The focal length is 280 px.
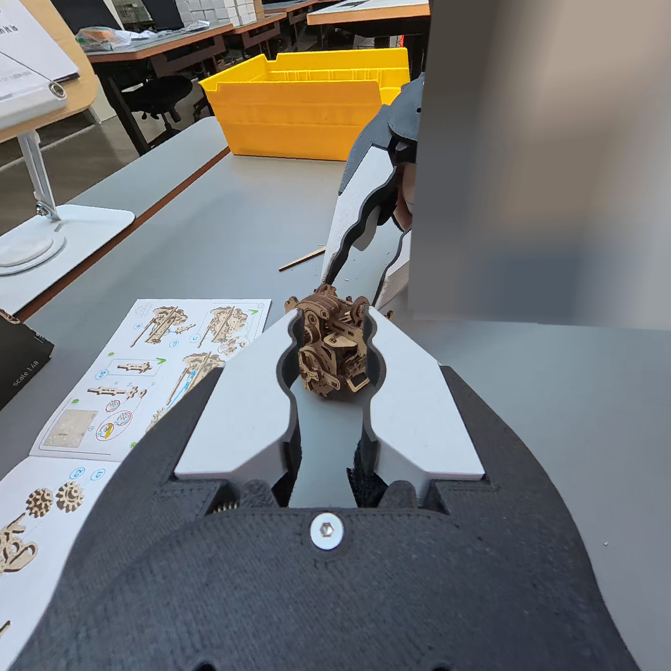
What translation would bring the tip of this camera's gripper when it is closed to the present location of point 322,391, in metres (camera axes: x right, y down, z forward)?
(-0.009, 0.054, 0.047)

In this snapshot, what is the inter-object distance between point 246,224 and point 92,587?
374 millimetres

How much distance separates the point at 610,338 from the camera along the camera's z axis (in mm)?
221

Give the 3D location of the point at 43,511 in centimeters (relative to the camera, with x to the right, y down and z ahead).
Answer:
(-17.4, 10.5, 16.8)

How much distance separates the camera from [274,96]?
1.340 ft

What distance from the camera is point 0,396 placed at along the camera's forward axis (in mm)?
219

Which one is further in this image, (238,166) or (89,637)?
(238,166)

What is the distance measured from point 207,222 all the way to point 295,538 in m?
0.409

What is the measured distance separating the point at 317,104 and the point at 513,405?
455 millimetres

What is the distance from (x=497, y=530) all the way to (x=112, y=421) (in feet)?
0.809

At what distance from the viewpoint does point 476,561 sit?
0.046 m

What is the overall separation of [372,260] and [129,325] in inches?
9.75

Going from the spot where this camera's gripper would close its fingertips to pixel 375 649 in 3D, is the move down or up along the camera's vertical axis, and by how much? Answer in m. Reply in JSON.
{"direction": "down", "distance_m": 0.057}

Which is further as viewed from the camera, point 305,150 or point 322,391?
point 305,150

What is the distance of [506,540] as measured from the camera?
0.171 feet

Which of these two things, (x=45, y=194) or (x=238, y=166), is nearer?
(x=45, y=194)

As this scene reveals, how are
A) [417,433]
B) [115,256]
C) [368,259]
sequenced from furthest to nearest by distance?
[115,256]
[368,259]
[417,433]

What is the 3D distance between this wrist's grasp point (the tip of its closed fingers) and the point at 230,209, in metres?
0.320

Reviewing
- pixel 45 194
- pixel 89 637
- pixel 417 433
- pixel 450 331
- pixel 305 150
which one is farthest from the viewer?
pixel 305 150

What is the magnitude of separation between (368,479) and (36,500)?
8.00 inches

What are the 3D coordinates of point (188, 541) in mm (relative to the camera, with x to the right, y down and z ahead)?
(-26, 36, 49)

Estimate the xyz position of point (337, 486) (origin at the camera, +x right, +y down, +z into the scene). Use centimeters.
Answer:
(0.1, 9.2, 17.2)

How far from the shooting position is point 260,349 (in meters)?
0.103

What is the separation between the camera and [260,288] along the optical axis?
11.29 inches

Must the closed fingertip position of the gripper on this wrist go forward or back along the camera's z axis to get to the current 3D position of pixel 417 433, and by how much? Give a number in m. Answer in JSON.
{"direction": "back", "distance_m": 0.081}

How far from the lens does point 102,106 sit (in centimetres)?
357.9

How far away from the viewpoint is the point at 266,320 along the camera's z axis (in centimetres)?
26.0
